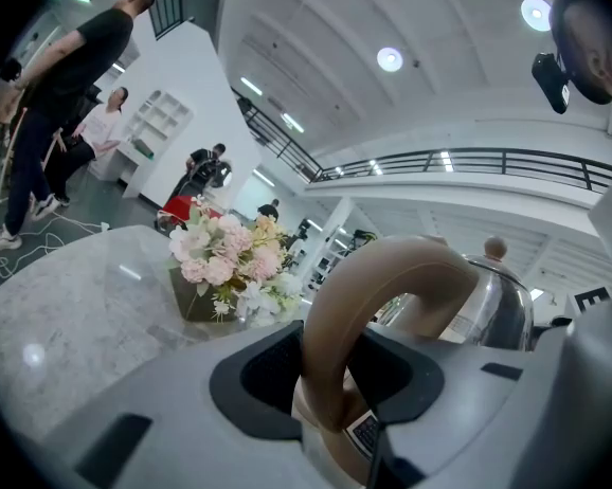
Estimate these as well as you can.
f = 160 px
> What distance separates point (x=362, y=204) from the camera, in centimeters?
I'd estimate 382.1 centimeters.
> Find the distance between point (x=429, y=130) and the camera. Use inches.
Somewhere near 116.4 inches.
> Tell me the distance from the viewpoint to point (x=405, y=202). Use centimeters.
About 217.2 centimeters from the camera.
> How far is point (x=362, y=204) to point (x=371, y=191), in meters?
Somewhere around 1.085 meters.
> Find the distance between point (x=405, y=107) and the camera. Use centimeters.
Estimated at 334.6 centimeters.
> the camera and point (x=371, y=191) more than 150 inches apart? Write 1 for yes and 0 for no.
0
